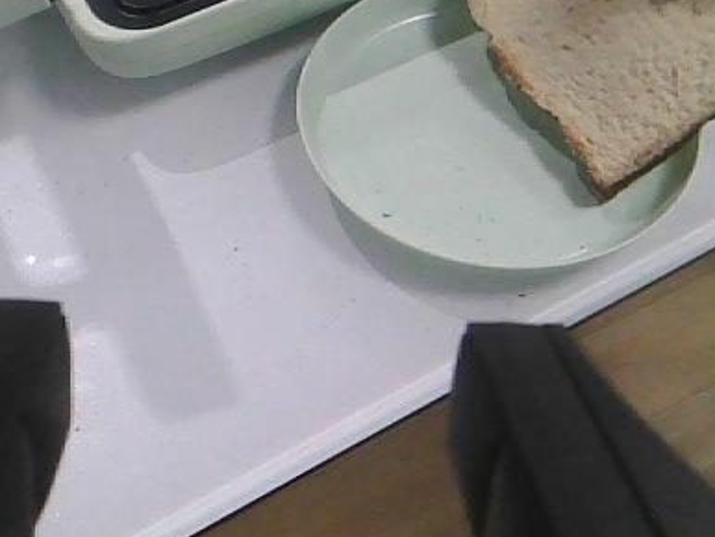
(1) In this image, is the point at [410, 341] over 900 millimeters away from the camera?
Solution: No
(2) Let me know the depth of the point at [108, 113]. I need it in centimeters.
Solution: 45.2 centimeters
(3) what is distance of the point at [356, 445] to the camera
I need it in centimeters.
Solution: 37.4 centimeters
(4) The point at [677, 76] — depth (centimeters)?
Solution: 40.5 centimeters
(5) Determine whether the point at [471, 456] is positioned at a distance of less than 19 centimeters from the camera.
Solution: Yes
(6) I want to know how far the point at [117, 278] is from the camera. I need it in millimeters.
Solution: 405 millimeters
